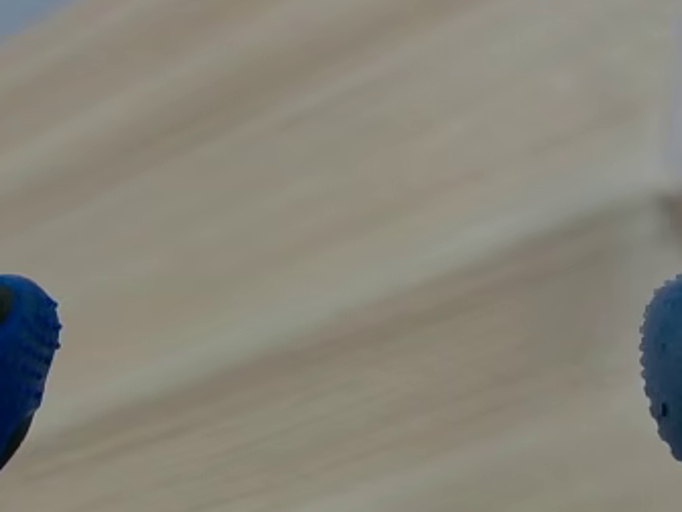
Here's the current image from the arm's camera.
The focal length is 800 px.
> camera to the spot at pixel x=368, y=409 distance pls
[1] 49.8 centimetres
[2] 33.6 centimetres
[2] 33.6 centimetres
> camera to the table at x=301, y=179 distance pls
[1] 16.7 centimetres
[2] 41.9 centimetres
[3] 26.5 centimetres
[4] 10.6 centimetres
[2] 41.9 centimetres
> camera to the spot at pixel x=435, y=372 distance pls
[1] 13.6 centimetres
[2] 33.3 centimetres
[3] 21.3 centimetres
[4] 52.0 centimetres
[2] 33.3 centimetres
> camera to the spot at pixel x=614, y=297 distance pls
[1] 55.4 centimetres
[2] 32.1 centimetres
[2] 32.1 centimetres
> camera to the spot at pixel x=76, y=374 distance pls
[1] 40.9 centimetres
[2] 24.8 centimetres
[1] 40.9 centimetres
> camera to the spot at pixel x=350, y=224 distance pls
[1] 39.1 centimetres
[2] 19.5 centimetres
[1] 39.1 centimetres
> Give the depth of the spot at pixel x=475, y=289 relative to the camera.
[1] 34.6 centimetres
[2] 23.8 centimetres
[1] 34.6 centimetres
